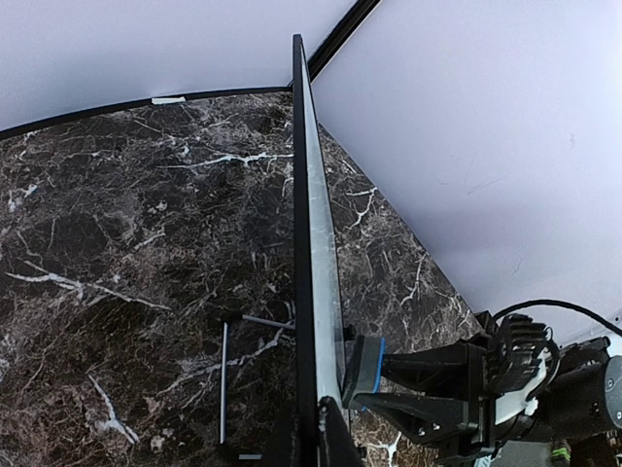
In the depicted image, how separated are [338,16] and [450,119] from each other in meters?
0.329

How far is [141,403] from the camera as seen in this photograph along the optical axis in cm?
24.5

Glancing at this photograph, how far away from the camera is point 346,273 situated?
494mm

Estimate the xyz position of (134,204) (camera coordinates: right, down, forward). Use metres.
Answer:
(-0.192, -0.034, 0.347)

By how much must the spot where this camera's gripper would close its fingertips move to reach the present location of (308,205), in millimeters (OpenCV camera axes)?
(0, -65, 34)

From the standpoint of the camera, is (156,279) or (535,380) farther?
(156,279)

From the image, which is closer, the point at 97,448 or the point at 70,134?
the point at 97,448

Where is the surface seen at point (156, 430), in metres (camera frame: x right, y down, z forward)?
(-0.128, 0.172, 0.239)

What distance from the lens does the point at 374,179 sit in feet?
2.554

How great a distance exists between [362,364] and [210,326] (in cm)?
18.4

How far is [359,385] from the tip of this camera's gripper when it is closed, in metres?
0.121

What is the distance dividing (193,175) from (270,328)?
0.220 metres

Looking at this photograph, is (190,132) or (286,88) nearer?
(190,132)

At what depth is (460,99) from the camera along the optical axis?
59.7 cm

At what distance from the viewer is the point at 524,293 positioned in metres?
0.657

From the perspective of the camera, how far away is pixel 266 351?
1.142 ft

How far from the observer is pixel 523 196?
591mm

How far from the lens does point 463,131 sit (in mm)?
620

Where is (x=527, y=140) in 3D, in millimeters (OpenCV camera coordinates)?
(452, -189, 548)

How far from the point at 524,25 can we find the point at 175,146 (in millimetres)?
671

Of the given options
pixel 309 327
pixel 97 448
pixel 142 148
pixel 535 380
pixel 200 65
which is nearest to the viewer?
pixel 309 327

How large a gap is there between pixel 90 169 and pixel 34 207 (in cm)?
8.5

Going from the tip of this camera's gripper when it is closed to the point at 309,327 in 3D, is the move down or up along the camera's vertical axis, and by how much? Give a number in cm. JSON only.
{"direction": "up", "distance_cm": 2.5}

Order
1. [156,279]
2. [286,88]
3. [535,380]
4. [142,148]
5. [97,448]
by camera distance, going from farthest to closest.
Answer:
[286,88]
[142,148]
[156,279]
[97,448]
[535,380]

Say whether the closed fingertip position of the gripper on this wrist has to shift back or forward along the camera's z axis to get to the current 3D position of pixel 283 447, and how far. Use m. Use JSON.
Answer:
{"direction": "back", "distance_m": 0.027}

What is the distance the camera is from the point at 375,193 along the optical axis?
0.680m

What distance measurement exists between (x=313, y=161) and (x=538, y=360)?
0.549ft
